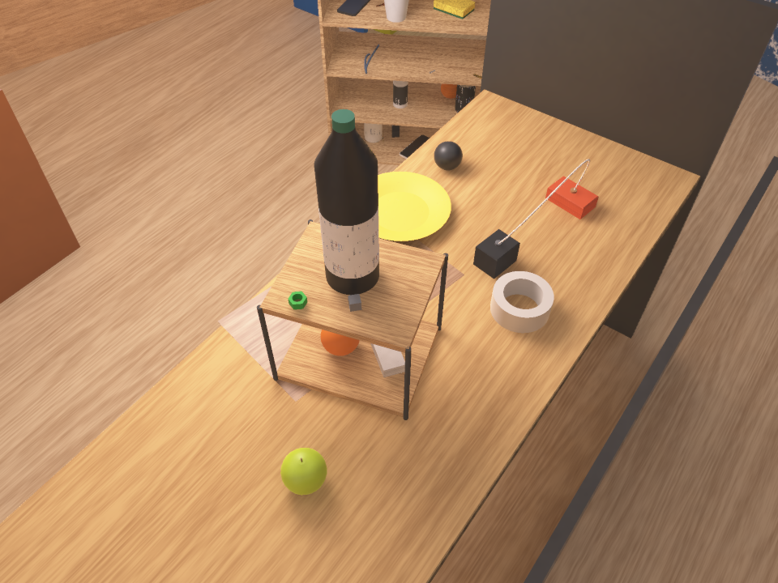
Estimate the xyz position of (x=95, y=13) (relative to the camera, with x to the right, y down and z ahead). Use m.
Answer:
(-1.307, -1.238, 3.065)

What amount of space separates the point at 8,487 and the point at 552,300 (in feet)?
4.799

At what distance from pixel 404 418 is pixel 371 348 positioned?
15.4 centimetres

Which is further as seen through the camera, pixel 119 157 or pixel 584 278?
pixel 119 157

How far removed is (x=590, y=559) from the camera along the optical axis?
1664 millimetres

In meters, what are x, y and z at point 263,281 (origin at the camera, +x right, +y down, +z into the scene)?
(-0.405, -0.033, 2.230)

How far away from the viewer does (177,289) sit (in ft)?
7.242

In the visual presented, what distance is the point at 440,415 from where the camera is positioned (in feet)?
3.930

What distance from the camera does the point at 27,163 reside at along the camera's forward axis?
79.24 inches

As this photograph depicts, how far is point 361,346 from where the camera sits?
1275 mm

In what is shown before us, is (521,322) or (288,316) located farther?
(521,322)

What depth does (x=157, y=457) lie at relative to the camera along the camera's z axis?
1.147 meters

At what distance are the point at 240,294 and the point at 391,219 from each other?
85.8cm

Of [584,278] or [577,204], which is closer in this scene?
[584,278]

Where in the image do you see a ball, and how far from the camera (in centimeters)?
(448,155), 156.3 centimeters

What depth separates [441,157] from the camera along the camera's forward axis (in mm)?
1569

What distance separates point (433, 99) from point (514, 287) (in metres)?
1.386

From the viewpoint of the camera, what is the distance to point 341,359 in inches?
49.50
